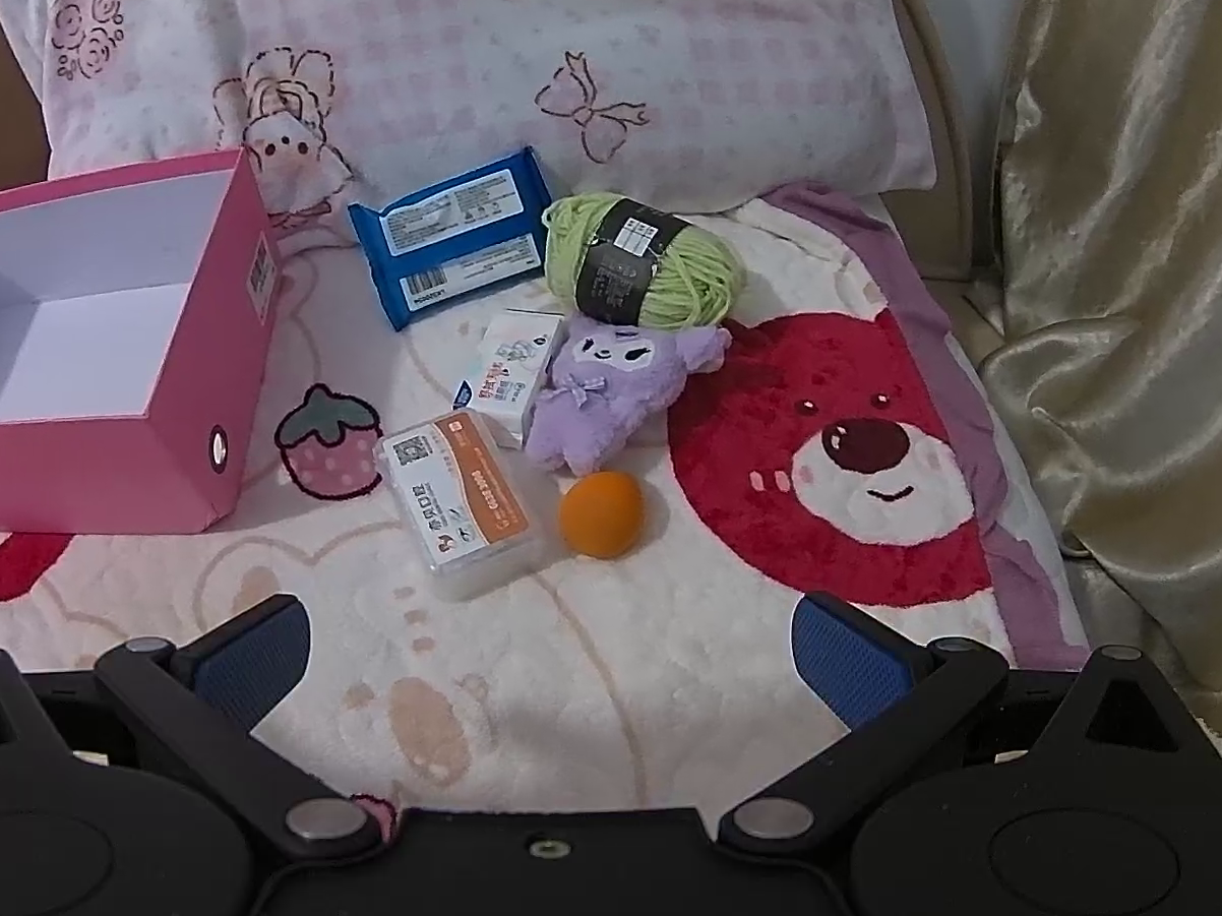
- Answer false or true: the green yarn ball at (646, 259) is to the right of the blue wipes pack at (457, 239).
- true
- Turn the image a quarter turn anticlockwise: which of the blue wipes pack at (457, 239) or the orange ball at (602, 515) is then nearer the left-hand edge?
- the blue wipes pack
